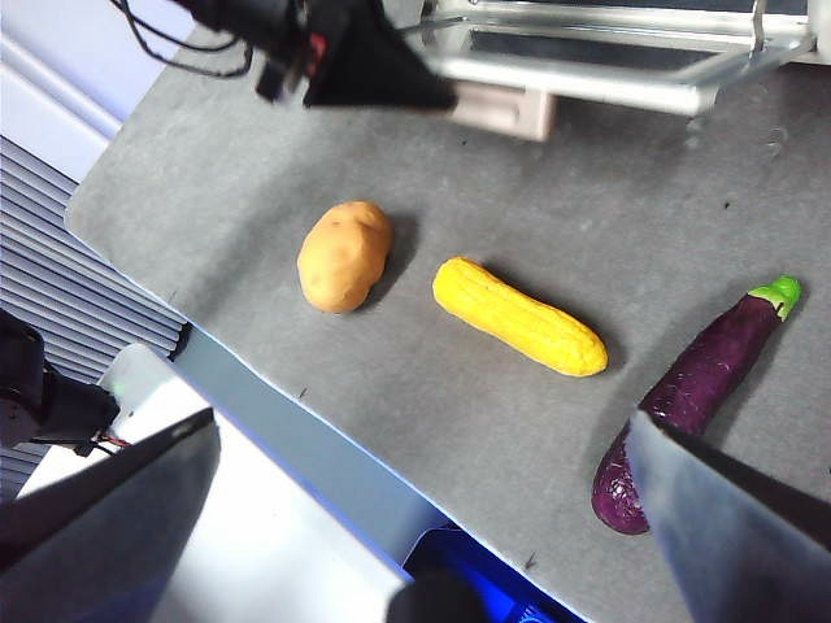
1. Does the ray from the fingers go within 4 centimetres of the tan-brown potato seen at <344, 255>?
No.
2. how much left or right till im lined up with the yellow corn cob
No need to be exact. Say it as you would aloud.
Right by six centimetres.
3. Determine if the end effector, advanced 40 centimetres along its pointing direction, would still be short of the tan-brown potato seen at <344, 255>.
No.
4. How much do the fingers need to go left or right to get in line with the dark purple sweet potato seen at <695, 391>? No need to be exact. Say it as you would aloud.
Right by fourteen centimetres.
